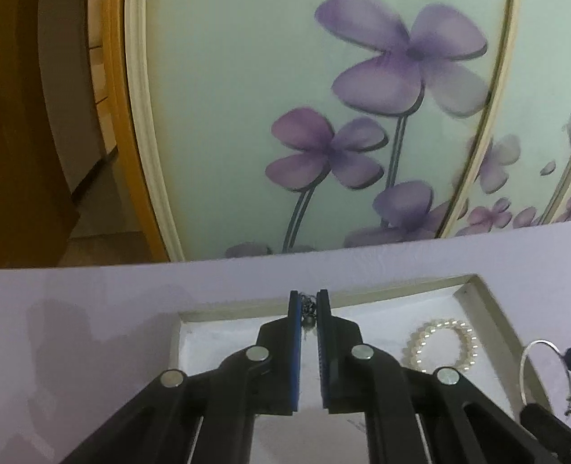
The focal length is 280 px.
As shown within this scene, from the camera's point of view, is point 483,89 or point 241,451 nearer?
point 241,451

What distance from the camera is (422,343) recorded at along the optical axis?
209mm

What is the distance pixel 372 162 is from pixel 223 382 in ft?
2.050

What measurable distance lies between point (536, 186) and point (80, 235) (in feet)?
8.210

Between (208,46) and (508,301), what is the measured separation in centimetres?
59.9

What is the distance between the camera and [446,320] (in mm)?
222

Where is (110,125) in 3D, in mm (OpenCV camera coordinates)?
(-1689, -1000, 2108)

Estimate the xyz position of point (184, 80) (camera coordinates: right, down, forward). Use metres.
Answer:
(-0.193, -0.279, 0.434)

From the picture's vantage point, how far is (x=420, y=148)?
23.55 inches

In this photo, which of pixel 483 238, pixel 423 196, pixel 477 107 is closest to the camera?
pixel 483 238

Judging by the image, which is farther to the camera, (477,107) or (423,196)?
(423,196)

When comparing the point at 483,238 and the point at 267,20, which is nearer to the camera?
the point at 483,238

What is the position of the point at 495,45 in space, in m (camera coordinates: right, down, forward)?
(0.496, -0.460, 0.406)

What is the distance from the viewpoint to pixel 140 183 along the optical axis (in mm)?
531

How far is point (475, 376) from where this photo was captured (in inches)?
7.07

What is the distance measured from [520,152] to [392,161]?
1.862 feet

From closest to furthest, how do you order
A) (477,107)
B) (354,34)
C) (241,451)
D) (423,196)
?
(241,451) < (354,34) < (477,107) < (423,196)

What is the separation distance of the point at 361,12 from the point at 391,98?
0.652 ft

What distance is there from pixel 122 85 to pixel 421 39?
59.3cm

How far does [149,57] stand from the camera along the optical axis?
0.388m

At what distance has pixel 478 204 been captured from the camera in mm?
811

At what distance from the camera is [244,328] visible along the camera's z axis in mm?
221

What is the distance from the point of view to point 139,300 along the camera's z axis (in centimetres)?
24.3
